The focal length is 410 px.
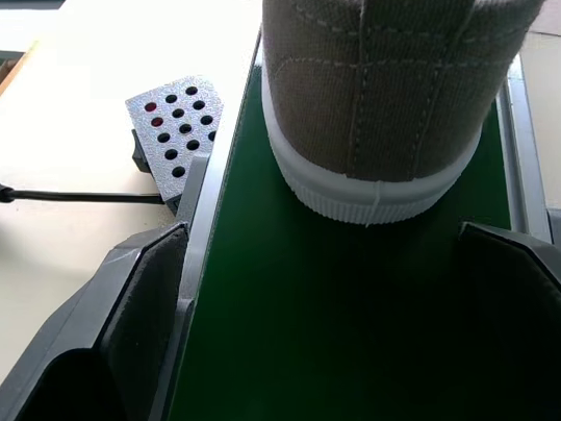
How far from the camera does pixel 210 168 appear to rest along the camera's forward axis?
0.379 ft

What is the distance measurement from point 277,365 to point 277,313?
1.1cm

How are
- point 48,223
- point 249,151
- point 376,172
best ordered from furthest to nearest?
point 48,223 > point 249,151 > point 376,172

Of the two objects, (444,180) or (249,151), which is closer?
(444,180)

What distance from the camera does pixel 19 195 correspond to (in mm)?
170

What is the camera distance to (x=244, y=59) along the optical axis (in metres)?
0.14

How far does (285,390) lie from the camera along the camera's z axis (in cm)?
8.5

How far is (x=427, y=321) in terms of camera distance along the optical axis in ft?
0.30

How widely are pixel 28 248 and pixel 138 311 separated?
0.412 feet

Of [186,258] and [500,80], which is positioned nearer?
[500,80]

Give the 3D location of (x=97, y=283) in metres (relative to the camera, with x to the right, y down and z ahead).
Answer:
(-0.030, 0.012, 0.068)

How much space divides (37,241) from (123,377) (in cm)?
13.0

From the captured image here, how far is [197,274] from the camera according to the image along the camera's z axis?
10.0cm

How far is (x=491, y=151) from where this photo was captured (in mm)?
113

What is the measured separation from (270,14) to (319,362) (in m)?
0.07

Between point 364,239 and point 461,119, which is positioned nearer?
point 461,119

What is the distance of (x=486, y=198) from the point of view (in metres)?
0.11

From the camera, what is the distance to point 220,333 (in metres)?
0.09

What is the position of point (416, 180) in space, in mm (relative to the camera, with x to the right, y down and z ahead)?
(28, -6, 83)

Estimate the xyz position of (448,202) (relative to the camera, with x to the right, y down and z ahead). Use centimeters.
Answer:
(4.4, -0.2, 10.6)

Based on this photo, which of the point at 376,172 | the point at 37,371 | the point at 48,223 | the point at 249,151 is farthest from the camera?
the point at 48,223

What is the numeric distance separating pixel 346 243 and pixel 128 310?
0.178ft

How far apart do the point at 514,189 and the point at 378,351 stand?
58 mm
